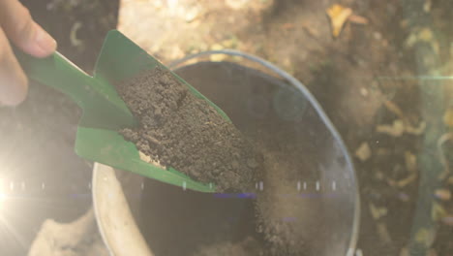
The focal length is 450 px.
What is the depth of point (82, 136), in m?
0.369
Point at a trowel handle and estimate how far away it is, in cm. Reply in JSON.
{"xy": [57, 75], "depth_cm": 33.3}
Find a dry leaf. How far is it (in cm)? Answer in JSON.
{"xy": [338, 17], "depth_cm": 56.9}
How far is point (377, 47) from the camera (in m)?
0.562
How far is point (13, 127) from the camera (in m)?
0.551
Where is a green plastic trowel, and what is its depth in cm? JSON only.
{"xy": [107, 106], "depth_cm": 36.4}
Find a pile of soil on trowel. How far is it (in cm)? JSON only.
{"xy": [187, 133], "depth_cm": 36.5}
